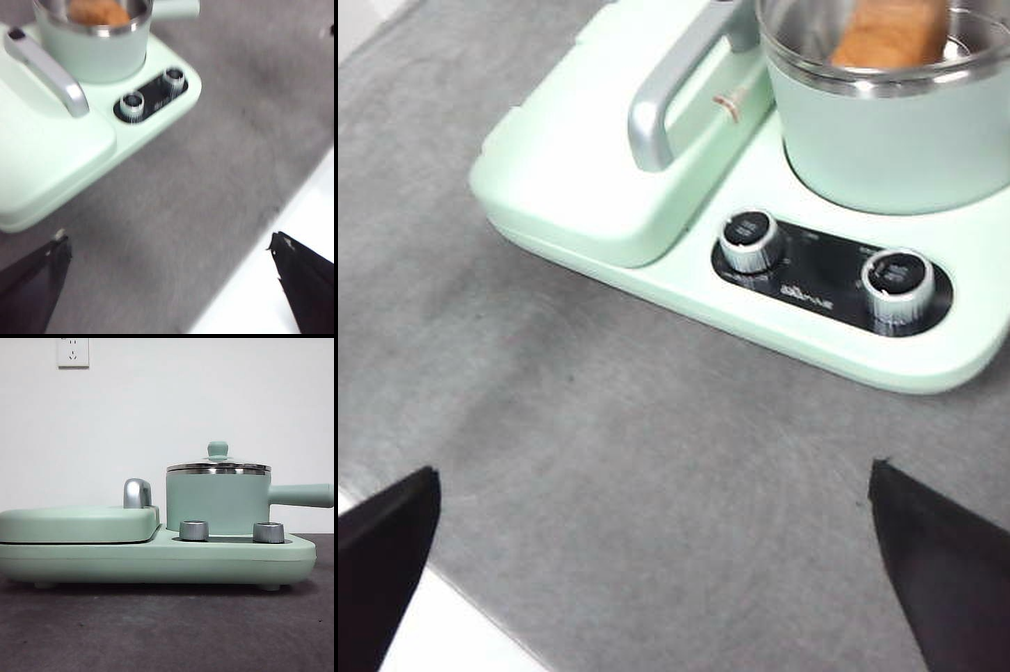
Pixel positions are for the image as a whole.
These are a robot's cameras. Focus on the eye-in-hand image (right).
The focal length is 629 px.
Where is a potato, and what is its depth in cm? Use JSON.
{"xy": [891, 31], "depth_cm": 30.7}
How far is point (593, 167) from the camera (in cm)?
40.2
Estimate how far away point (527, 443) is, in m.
0.416
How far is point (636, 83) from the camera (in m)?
0.433
